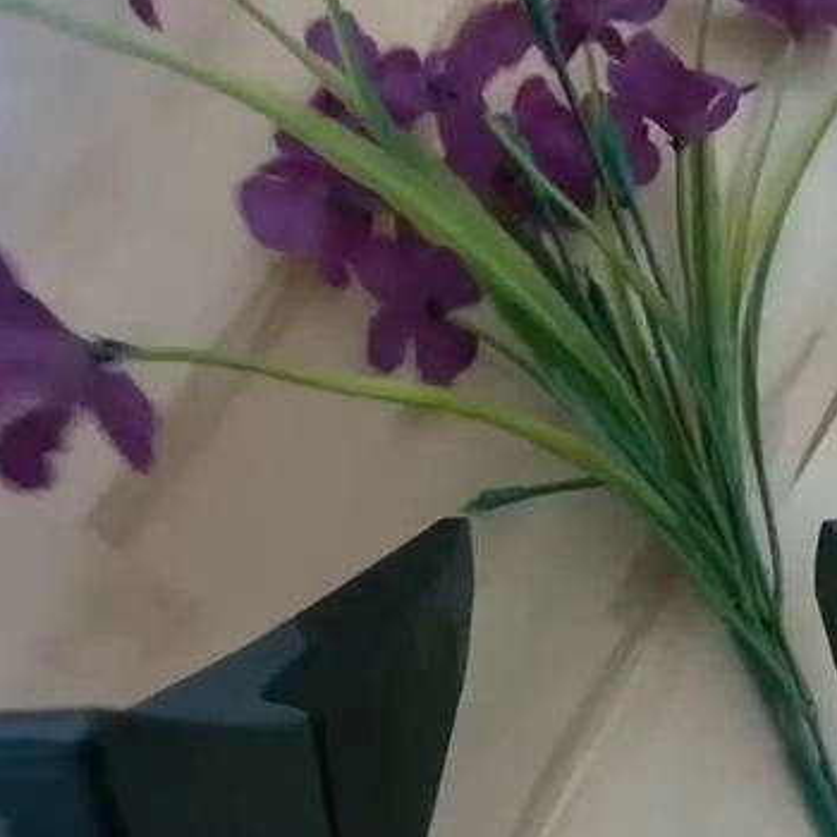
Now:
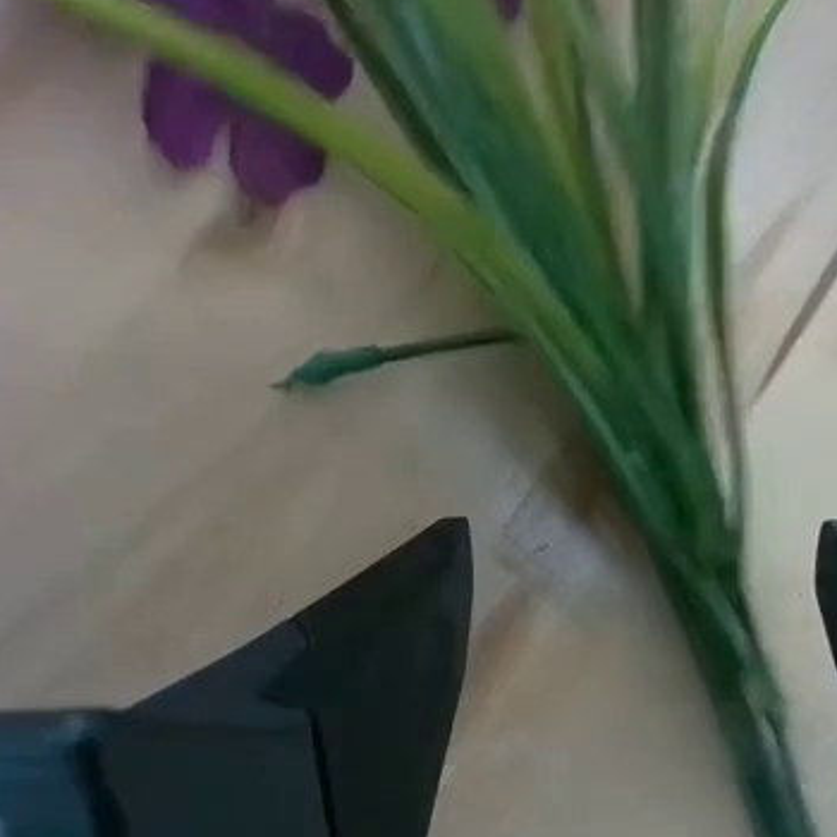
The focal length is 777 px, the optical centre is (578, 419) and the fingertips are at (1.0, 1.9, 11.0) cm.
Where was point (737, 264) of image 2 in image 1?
[767, 393]
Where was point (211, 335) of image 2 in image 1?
[410, 475]
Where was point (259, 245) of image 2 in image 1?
[437, 416]
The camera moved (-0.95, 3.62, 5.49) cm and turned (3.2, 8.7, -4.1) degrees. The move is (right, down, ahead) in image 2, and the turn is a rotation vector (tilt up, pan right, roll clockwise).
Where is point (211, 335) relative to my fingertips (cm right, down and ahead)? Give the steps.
Match in image 1: (410, 475)
Lens distortion: small
Without the rotation = (410, 475) rotated by (-3.2, -8.7, 4.1) degrees = (275, 505)
Shift in y = 505 - 335 = 170 px
Pixels from centre = 505 - 419 = 86 px
Depth = (focal length * move down - pixels from centre * move ahead) / shift = (777 * 3.62 - 86 * 5.49) / 170 = (2812.74 - 472.14) / 170 = 2340.6 / 170 = 13.8 cm
Right of the camera = (x - centre x) * depth / focal length = (211 - 578) * 13.8 / 777 = -6.5 cm
Down from the camera = (y - centre y) * depth / focal length = (335 - 419) * 13.8 / 777 = -1.5 cm
Offset = (right, down, depth) - fingertips = (-6.5, -1.5, 13.8) - (1.0, 1.9, 11.0) = (-7.5, -3.4, 2.8) cm
Between the fingers? no
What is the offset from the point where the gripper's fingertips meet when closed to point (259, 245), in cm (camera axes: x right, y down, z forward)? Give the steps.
Match in image 1: (437, 416)
Lens distortion: small
Without the rotation = (437, 416) rotated by (-3.2, -8.7, 4.1) degrees = (310, 445)
Shift in y = 445 - 245 = 200 px
Pixels from centre = 445 - 419 = 26 px
Depth = (focal length * move down - pixels from centre * move ahead) / shift = (777 * 3.62 - 26 * 5.49) / 200 = (2812.74 - 142.74) / 200 = 2670 / 200 = 13.3 cm
Right of the camera = (x - centre x) * depth / focal length = (259 - 578) * 13.3 / 777 = -5.5 cm
Down from the camera = (y - centre y) * depth / focal length = (245 - 419) * 13.3 / 777 = -3.0 cm
Offset = (right, down, depth) - fingertips = (-5.5, -3.0, 13.3) - (1.0, 1.9, 11.0) = (-6.5, -4.9, 2.3) cm
Between the fingers? no
